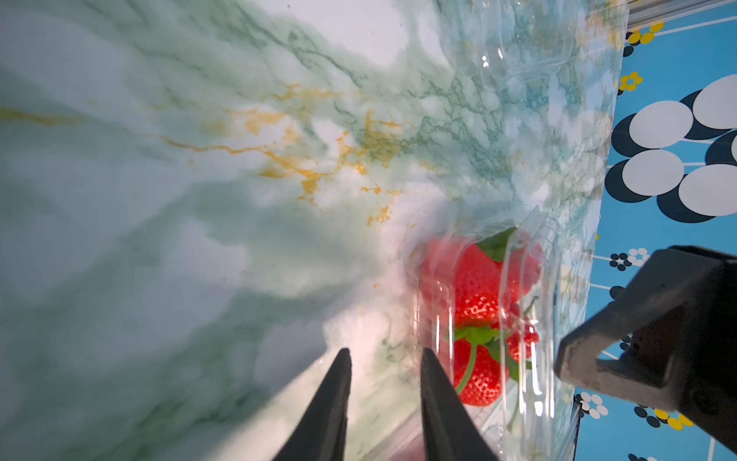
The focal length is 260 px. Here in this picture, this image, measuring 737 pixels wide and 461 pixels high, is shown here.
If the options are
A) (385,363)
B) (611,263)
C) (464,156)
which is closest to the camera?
(385,363)

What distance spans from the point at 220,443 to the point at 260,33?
116 mm

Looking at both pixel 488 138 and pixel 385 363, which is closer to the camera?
pixel 385 363

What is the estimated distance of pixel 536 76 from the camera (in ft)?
0.67

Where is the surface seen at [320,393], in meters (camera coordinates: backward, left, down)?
(-0.072, 0.017, 0.046)

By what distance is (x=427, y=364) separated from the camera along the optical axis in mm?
85

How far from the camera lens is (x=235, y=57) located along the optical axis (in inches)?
2.80

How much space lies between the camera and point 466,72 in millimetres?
140

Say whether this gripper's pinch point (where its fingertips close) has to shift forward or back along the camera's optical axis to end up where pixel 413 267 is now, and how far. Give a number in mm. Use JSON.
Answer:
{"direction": "forward", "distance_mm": 37}

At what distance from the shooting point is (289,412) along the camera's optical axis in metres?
0.09

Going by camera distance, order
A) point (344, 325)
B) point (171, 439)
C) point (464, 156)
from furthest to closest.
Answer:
point (464, 156)
point (344, 325)
point (171, 439)

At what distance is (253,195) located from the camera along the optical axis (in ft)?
0.26

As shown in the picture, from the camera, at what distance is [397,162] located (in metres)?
0.12

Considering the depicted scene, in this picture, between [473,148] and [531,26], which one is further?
[531,26]

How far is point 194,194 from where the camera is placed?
0.07m

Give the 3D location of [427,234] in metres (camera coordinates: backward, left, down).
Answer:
(-0.136, -0.025, 0.008)

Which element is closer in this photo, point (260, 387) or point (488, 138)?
point (260, 387)

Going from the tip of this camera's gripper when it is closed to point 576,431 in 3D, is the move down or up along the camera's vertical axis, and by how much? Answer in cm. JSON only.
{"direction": "down", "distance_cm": 37.7}

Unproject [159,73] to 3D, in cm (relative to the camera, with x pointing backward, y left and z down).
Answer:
(-6.2, 5.3, -3.2)

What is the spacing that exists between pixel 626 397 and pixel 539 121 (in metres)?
0.19

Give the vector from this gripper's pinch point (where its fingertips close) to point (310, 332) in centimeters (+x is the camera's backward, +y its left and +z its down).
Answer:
(-0.1, 2.6, -1.0)

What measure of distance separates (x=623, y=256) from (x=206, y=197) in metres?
0.68

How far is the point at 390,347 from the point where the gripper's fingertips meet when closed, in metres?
0.04

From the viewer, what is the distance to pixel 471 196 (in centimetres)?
16.0

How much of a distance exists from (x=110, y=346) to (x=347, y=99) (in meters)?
0.09

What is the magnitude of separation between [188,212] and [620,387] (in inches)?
6.92

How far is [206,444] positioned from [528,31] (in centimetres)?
26.7
